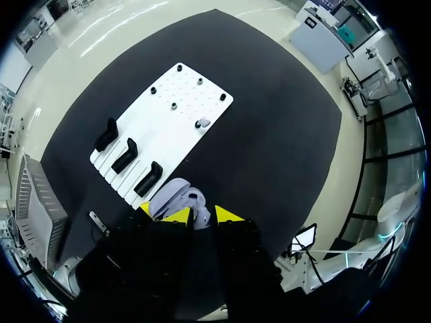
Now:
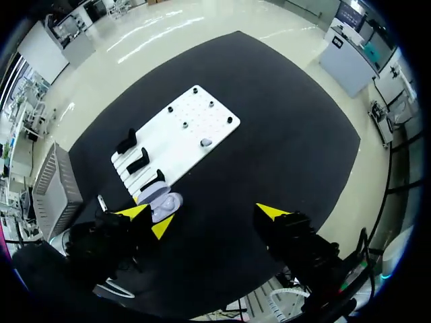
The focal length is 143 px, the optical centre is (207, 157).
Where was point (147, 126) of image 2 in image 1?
[127, 112]
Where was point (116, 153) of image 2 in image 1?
[95, 151]
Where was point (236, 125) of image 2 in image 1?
[229, 102]
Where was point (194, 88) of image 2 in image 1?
[178, 65]
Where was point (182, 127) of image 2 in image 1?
[170, 109]
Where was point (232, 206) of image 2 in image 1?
[238, 188]
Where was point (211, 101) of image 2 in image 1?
[200, 79]
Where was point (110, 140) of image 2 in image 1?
[86, 138]
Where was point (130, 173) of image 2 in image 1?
[118, 171]
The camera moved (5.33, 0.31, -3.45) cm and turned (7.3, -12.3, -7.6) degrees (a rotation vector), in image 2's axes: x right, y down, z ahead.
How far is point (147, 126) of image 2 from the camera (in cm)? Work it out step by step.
Match in image 1: (127, 112)
Lens distortion: too large to triangulate
Depth ≈ 32.1 cm
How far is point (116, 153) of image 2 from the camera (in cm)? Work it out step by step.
Match in image 1: (95, 151)
Lens distortion: too large to triangulate
Depth ≈ 30.8 cm
